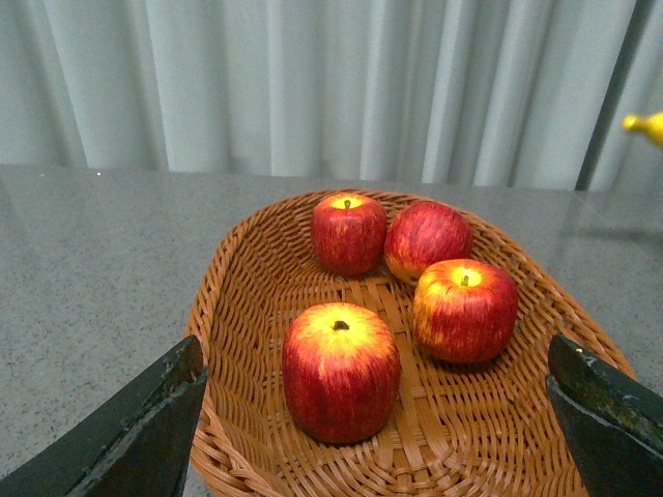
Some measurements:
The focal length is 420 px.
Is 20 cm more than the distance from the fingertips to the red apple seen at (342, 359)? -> yes
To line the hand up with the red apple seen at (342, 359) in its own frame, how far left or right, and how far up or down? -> left by 0.3 cm / down by 8.2 cm
